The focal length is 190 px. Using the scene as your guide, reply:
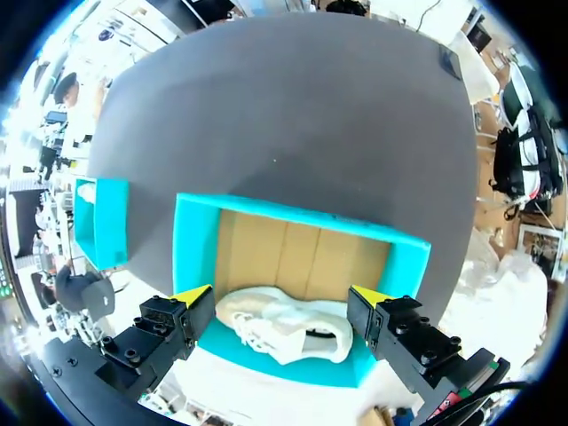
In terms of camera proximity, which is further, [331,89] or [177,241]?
[331,89]

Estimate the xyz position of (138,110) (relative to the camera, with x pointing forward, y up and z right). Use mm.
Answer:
(458, 397, -533)

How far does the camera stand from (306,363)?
29.4 cm

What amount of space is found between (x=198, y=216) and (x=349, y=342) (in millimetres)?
351

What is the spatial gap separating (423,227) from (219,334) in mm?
490

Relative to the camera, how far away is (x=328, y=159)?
342 millimetres

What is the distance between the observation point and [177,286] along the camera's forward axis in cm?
27.9

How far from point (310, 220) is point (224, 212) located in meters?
0.233

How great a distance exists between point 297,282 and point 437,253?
318 mm

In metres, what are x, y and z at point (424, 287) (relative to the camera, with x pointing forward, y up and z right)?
(0.312, -0.157, 0.321)

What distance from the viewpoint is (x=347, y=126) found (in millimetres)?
328

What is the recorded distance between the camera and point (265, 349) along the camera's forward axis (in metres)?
0.277

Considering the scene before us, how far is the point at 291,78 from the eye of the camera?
343 mm

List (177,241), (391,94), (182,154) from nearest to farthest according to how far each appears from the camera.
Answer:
(177,241) < (391,94) < (182,154)

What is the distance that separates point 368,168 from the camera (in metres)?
0.327

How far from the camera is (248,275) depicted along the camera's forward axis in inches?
15.32

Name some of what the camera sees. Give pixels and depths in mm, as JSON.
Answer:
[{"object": "box wall", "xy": [196, 248], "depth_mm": 324}]

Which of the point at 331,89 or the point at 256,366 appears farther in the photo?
the point at 331,89
